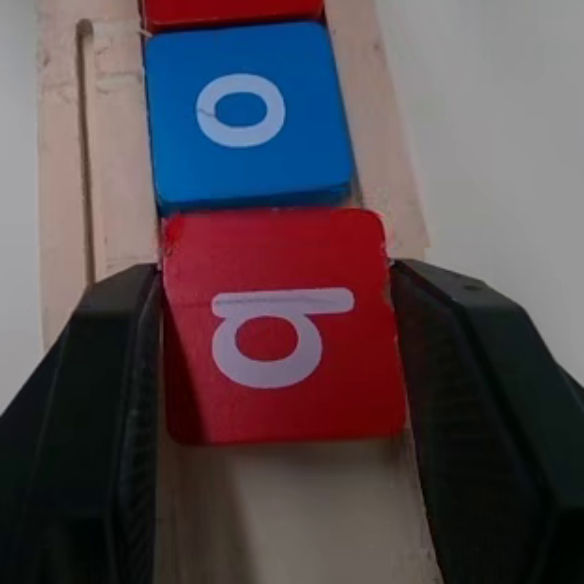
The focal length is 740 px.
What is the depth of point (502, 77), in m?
0.124
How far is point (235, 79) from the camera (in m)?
0.111
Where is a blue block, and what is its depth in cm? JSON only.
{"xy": [245, 106], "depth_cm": 10.9}
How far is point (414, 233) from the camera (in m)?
0.109
